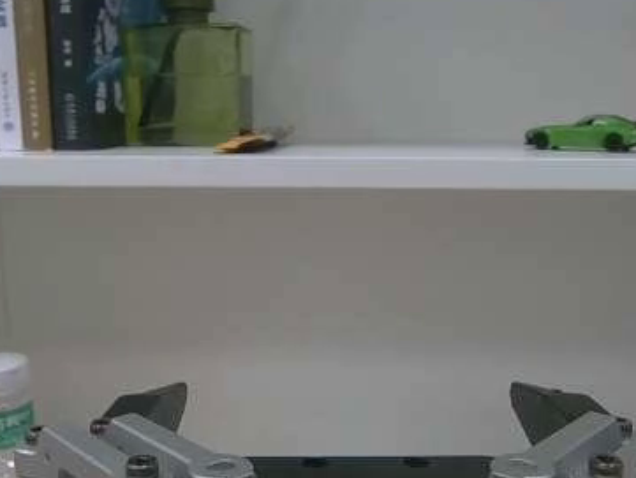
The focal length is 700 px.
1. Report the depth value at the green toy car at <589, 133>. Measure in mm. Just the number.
468
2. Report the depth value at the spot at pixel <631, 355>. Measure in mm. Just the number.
667
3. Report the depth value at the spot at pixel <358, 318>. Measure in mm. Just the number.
669
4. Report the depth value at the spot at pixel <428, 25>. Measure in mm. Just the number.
619
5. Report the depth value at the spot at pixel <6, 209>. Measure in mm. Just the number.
661
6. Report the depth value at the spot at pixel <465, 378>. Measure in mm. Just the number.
677
